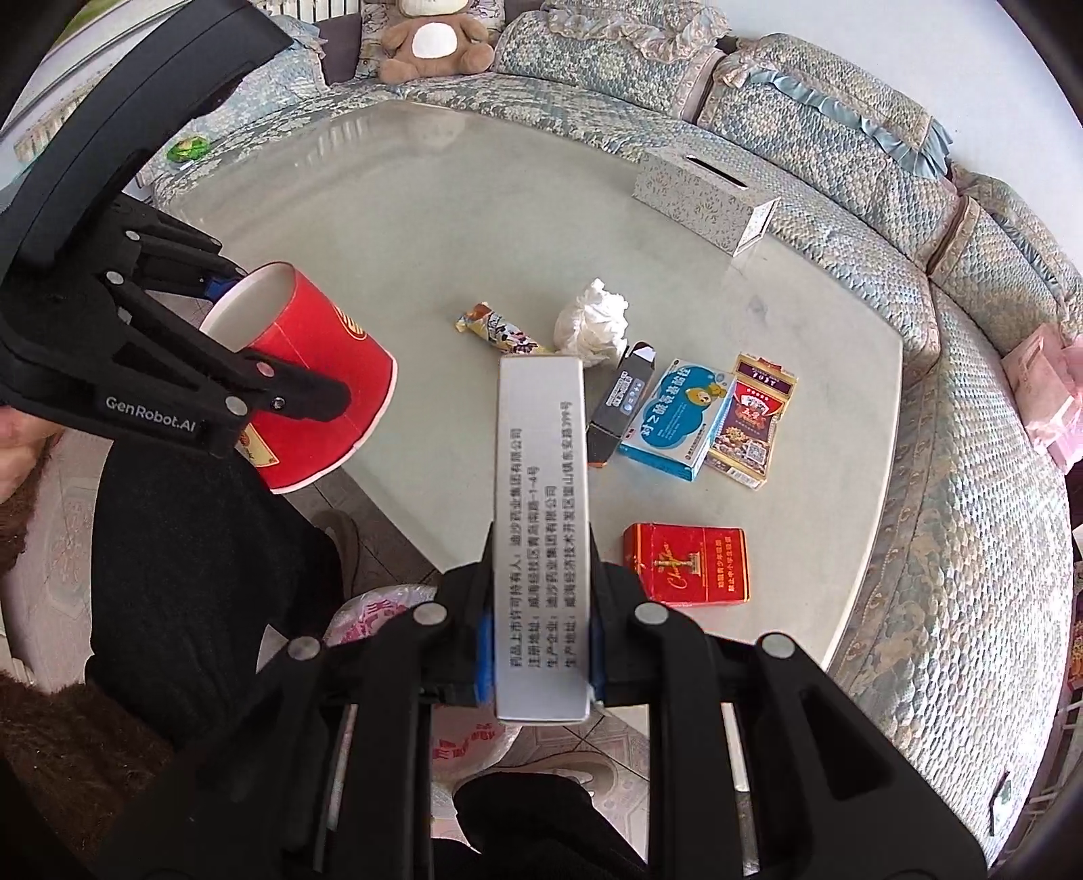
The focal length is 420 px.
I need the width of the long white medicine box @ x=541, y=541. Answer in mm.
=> I'd put it at 20 millimeters.
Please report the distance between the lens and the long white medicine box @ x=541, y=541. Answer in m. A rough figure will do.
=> Somewhere near 0.08 meters.
